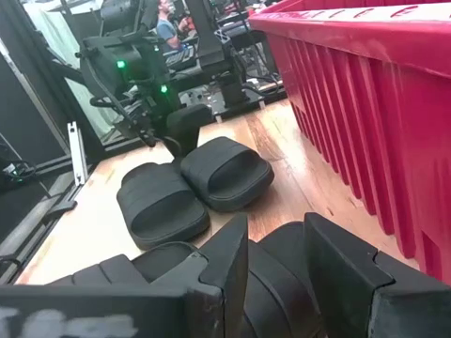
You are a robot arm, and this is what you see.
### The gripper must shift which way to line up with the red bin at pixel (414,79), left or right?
Pretty sure it's right.

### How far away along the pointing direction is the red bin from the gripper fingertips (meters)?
About 0.050m, forward only.

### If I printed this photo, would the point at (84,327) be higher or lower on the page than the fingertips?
In the photo, the point at (84,327) appears lower than the fingertips.

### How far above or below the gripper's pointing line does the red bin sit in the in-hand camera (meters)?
I'd say 0.046m up.

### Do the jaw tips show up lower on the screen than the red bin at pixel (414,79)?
Yes.

